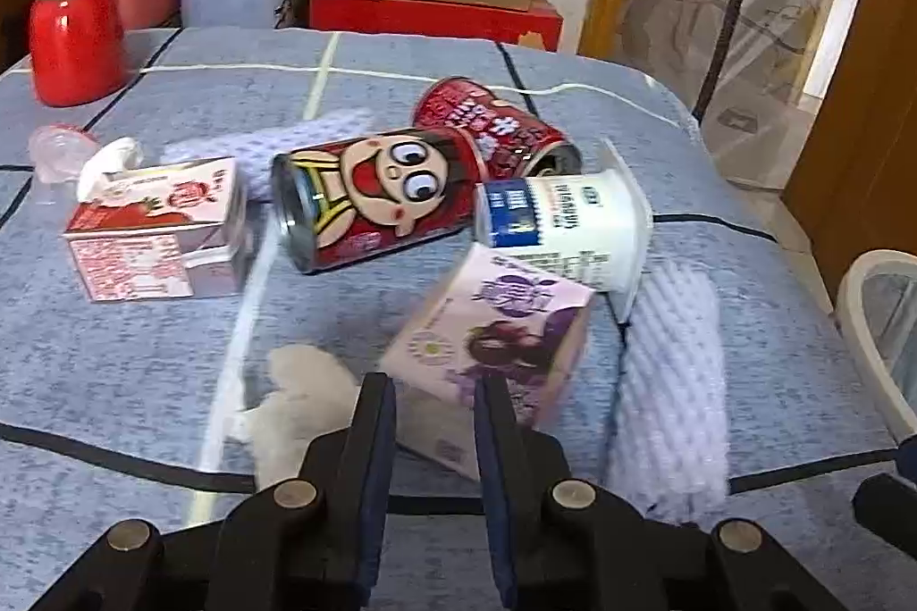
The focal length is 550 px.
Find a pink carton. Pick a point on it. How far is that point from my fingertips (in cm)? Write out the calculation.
Where the fingertips would meet: at (438, 388), depth ≈ 13.1 cm
Pink carton: at (502, 315), depth ≈ 17.8 cm
Ahead = object depth - fingertip depth = 17.8 - 13.1 = 4.7 cm
Right of the fingertips ≈ 2.1 cm
Down from the fingertips ≈ -1.2 cm
Straight-line distance = √(ahead² + right² + down²) = √(4.7² + 2.1² + (-1.2)²) = 5.3 cm
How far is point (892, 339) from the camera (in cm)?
33.5
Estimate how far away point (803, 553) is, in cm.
13.9
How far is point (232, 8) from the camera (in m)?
0.741
